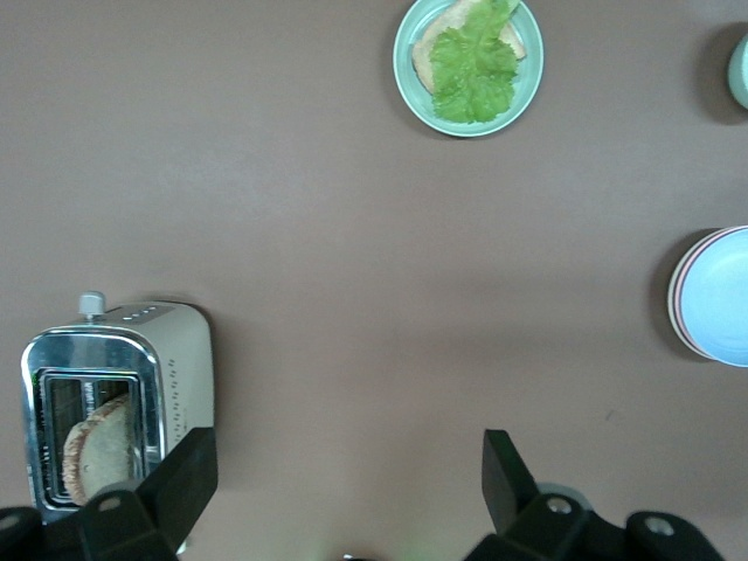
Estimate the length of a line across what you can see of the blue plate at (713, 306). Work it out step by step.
True size ≈ 16.7 cm
Edges: (713, 241), (713, 358)
Size in pixels = 358 − 241 = 117 px
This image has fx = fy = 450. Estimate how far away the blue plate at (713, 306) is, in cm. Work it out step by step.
Distance from the camera = focal length × true size ÷ size in pixels = 450 × 16.7 ÷ 117 = 64.2 cm
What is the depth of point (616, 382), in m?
0.689
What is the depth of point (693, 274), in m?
0.642
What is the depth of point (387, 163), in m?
0.634
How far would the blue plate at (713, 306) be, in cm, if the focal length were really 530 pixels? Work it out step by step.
Distance from the camera = focal length × true size ÷ size in pixels = 530 × 16.7 ÷ 117 = 75.6 cm
